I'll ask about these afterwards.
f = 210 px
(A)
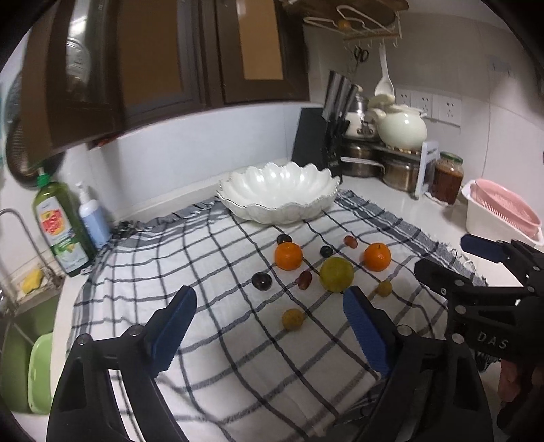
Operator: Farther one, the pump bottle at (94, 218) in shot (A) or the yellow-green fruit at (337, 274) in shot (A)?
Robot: The pump bottle
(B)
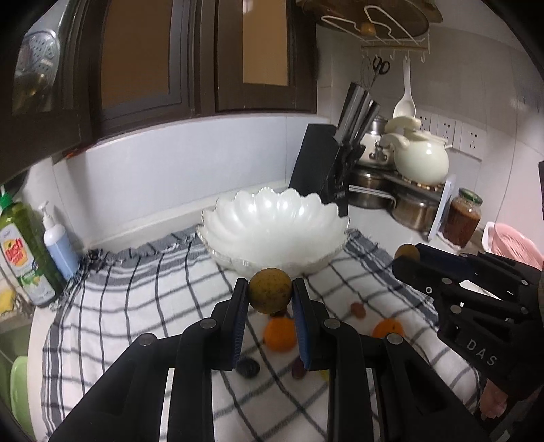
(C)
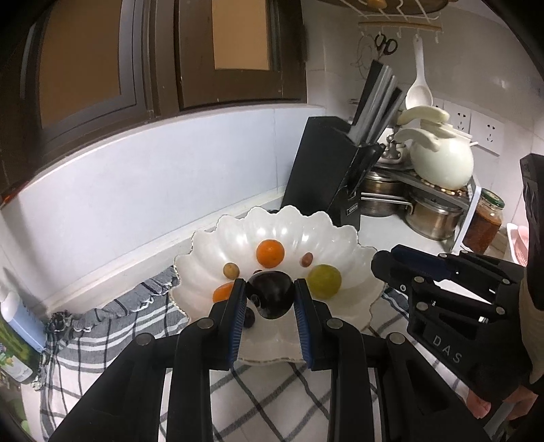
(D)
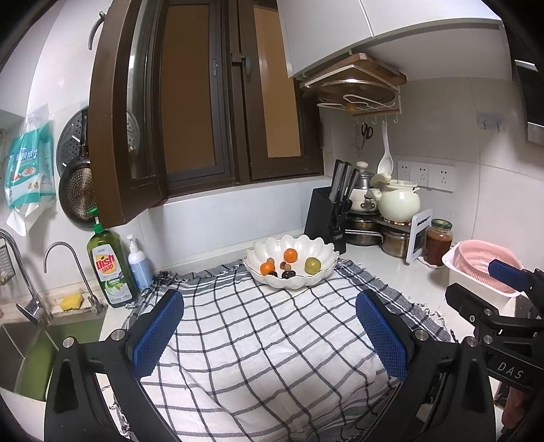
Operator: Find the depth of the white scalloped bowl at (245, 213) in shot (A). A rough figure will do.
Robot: Around 40 cm
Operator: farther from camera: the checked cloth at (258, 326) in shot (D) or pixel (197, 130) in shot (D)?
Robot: Pixel (197, 130) in shot (D)
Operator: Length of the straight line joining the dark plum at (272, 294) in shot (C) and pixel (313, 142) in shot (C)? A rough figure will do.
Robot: Around 29 cm
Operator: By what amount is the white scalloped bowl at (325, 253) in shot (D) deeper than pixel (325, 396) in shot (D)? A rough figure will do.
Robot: Around 40 cm
